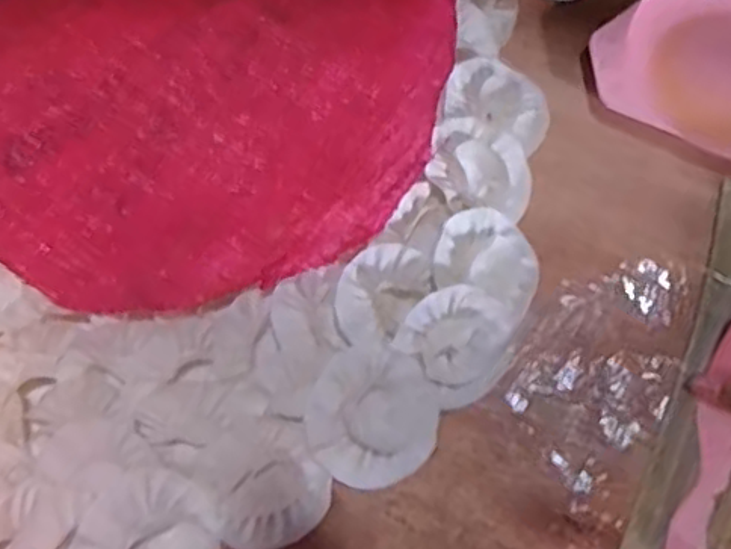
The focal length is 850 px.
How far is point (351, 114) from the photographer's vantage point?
51.4 centimetres

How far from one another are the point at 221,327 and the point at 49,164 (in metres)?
0.150

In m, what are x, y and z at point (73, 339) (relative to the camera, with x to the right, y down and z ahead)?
(-0.169, 0.035, 0.494)

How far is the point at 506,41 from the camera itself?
57.1cm

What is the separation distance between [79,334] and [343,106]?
206mm

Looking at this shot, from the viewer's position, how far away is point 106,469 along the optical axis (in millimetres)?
473

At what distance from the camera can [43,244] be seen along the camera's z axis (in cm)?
49.6

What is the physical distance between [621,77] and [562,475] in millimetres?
250

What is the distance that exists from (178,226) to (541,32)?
281 millimetres

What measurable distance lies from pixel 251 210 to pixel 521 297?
16.6 centimetres

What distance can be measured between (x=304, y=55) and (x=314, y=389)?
0.685ft

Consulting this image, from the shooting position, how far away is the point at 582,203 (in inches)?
21.10

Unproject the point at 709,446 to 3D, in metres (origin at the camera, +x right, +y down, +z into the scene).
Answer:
(0.185, 0.089, 0.489)

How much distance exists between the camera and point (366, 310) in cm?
49.8

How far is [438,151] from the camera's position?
52.5 centimetres

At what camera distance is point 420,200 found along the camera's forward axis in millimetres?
520

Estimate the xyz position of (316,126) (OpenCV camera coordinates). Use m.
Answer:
(-0.031, -0.093, 0.515)

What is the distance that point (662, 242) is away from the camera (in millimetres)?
524
